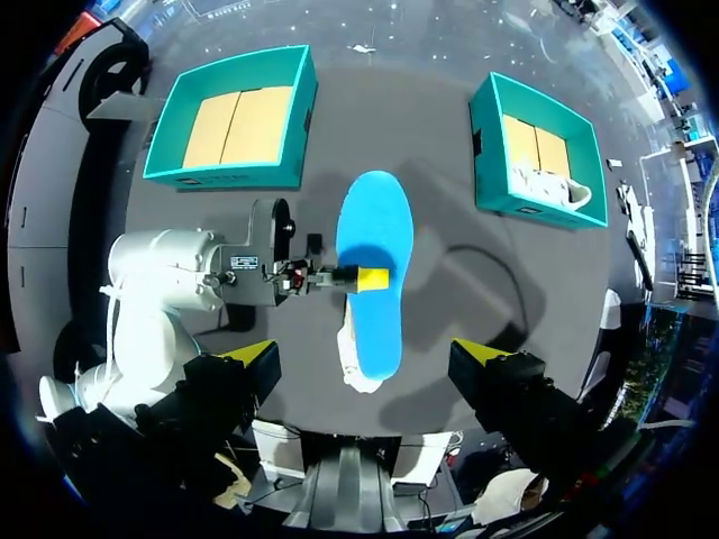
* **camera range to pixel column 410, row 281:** 50.0 cm
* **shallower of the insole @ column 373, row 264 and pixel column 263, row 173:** the insole @ column 373, row 264
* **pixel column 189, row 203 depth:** 48.7 cm
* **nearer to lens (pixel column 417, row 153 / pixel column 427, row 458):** pixel column 417, row 153
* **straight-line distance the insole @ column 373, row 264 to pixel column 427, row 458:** 102.8 cm
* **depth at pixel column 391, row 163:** 49.2 cm
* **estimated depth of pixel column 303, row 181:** 49.1 cm
